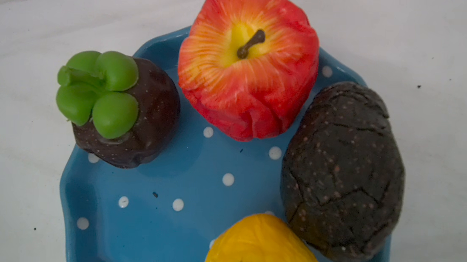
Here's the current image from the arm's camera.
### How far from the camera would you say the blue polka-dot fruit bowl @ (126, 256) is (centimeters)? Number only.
17.7

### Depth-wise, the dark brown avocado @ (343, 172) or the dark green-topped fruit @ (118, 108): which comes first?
dark brown avocado

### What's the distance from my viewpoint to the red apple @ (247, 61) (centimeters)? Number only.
12.0

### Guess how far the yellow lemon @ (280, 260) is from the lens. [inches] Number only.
4.5

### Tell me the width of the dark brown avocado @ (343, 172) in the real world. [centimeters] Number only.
5.0

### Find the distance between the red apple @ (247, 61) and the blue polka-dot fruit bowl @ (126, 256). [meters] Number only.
0.134

